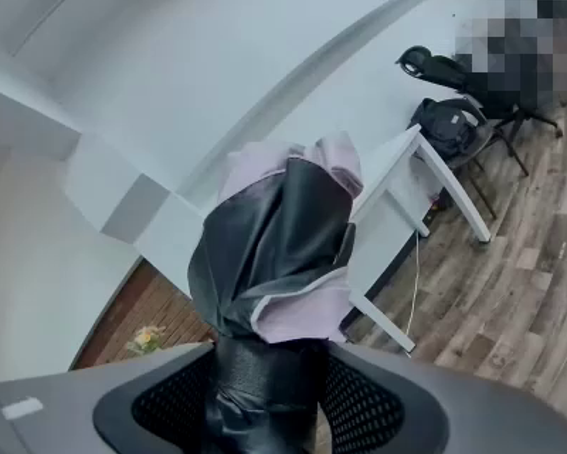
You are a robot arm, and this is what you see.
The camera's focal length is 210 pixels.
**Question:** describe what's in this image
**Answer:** A tilted wrist-camera view of a gripper holding up a black and pale pink piece of material in a room with a white table, chairs, a dark backpack and a wood-look floor.

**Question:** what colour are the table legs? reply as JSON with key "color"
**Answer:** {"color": "white"}

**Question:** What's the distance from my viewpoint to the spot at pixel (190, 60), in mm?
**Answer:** around 1155 millimeters

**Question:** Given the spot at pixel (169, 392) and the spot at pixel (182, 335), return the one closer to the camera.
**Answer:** the spot at pixel (169, 392)

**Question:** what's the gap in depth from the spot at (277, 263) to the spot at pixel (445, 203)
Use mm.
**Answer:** around 1374 millimeters

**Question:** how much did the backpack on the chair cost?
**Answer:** Can't tell from a photo.

